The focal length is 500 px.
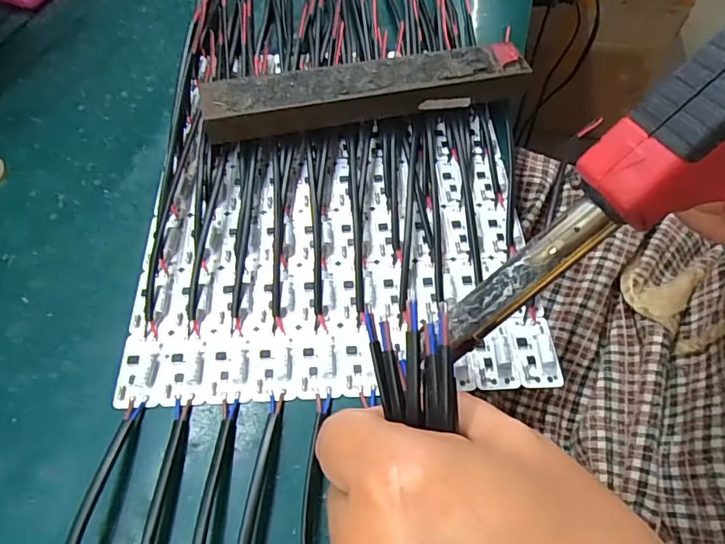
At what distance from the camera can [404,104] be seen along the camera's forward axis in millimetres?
289

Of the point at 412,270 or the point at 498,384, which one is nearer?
the point at 498,384

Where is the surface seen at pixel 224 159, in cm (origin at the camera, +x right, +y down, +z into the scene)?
(-8.0, -6.5, 28.7)

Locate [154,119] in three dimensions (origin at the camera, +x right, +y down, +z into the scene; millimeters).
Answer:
(-131, -96, 313)

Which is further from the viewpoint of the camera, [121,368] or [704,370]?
[704,370]

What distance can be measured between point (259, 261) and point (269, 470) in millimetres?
103

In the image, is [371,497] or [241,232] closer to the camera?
[371,497]

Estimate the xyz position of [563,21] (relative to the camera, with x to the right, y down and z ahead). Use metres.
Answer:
(0.239, -0.298, 0.593)

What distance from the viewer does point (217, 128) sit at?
0.891ft

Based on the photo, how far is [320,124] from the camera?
28.7cm

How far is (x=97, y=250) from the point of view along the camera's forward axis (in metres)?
0.26

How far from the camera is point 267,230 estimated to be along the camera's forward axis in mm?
264

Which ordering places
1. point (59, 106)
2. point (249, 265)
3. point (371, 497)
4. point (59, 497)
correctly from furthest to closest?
point (59, 106) → point (249, 265) → point (59, 497) → point (371, 497)

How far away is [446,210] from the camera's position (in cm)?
27.4

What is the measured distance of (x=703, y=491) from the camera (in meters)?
0.23

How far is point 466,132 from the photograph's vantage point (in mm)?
303

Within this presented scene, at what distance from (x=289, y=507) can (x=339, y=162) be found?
18.4 cm

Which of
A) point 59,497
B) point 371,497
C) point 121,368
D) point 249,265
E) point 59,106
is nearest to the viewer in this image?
point 371,497

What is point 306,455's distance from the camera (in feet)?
0.67

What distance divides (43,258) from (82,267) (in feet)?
0.07

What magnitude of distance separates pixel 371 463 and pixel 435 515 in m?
0.02

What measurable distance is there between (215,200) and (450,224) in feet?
0.43

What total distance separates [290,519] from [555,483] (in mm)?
107
